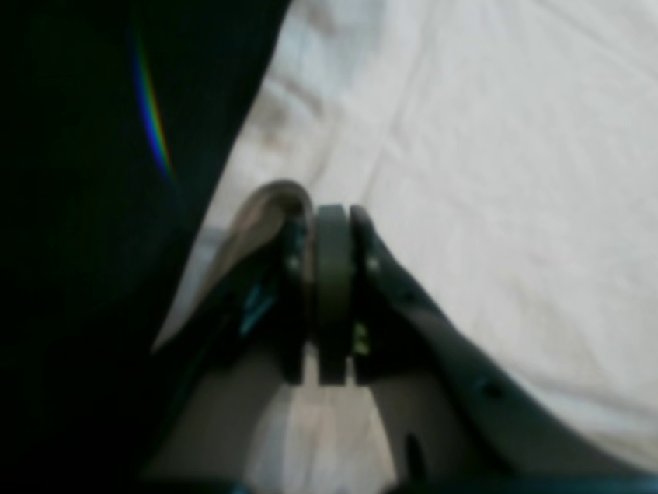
distance from camera to pixel x=209, y=106? Answer in millimetres. Return JSON.
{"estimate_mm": 148}

For this image, is pixel x=135, y=324 less than 80 mm away from the camera? Return JSON.
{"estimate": false}

Which one is less deep in the scene, pixel x=632, y=159 or pixel x=523, y=282? Return JSON.
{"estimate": "pixel x=523, y=282"}

Give the depth of the point @ x=12, y=202 relative to the camera. Answer in millimetres. Return JSON.
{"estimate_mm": 121}

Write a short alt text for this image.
A blurry close-up of a dark gripper over a pale, creased-looking surface beside a dark area.

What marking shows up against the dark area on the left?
A thin rainbow-coloured streak

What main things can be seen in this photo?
Dark gripper, pale surface, dark area

